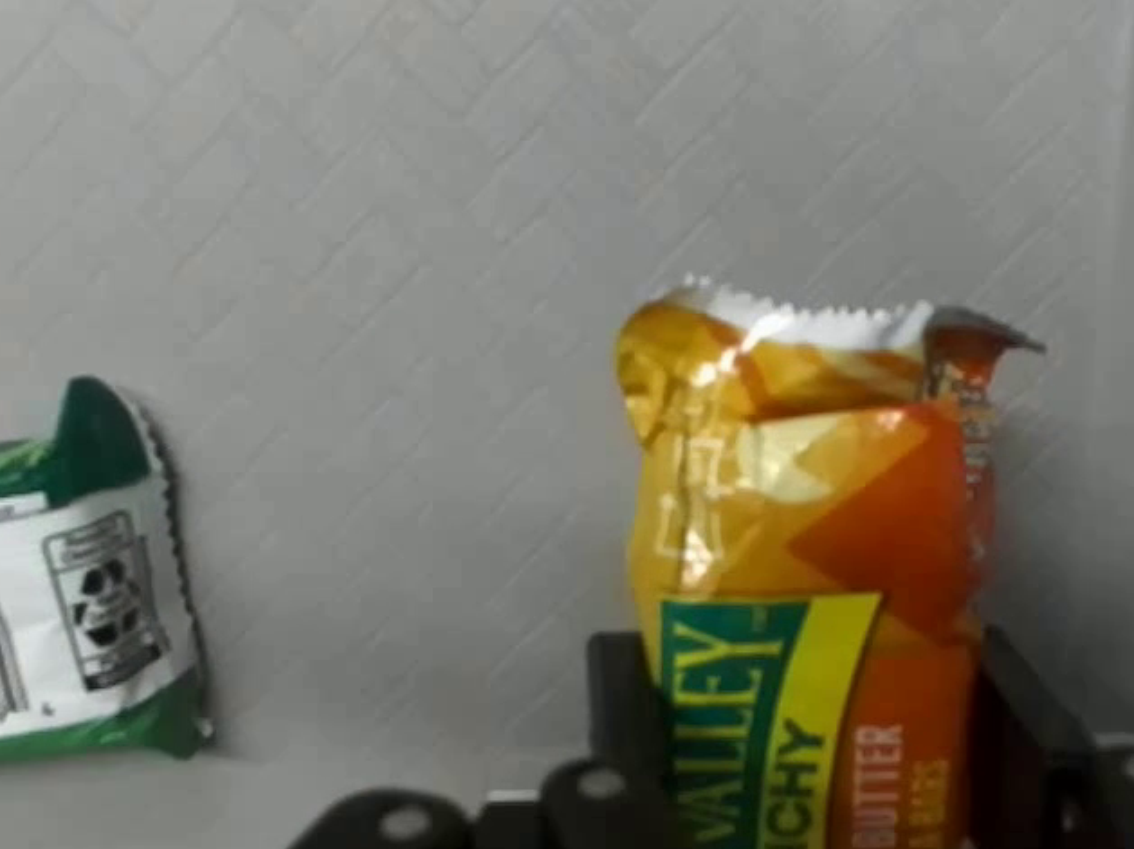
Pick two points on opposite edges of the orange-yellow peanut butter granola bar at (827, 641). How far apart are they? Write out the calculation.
Real size ≈ 3.8 cm
Edge pixels: (637, 613), (976, 663)
Size in pixels = √((976 - 637)² + (663 - 613)²) = 343 px
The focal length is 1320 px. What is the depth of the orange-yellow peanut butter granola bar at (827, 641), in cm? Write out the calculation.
Depth = focal length · real size / size in pixels = 1320 · 3.8 / 343 = 14.6 cm
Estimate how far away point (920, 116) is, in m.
0.179
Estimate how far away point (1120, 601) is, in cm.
19.1
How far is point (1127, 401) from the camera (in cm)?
18.5
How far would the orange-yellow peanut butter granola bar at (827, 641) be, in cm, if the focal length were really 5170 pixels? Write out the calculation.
Depth = focal length · real size / size in pixels = 5170 · 3.8 / 343 = 57.3 cm
